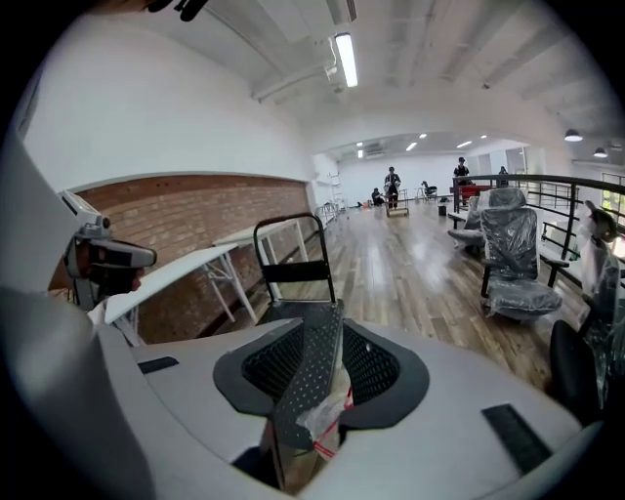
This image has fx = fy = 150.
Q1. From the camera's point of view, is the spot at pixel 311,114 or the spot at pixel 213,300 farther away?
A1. the spot at pixel 311,114

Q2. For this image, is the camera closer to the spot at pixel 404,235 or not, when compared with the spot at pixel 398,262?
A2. no

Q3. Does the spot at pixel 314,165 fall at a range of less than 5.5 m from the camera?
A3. yes

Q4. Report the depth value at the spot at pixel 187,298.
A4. 0.95 m

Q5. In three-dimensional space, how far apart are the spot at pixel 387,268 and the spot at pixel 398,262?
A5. 0.21 m

